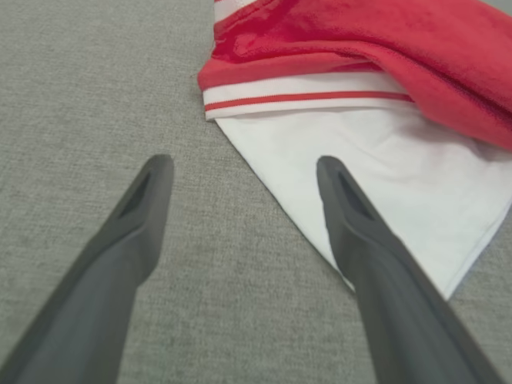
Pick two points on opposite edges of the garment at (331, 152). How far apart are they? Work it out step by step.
Physical size: about 14.6 cm
Edge pixels: (218, 85), (485, 245)
Apparent size = sqrt((485 - 218)^2 + (245 - 85)^2) = 311 px
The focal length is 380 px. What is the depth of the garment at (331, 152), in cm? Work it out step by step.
Distance from the camera = focal length * physical size / apparent size = 380 * 14.6 / 311 = 17.8 cm
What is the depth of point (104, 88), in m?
0.21
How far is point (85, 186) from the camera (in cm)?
16.0
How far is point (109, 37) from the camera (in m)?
0.26
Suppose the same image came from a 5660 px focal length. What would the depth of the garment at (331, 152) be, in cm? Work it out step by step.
Distance from the camera = focal length * physical size / apparent size = 5660 * 14.6 / 311 = 265.7 cm
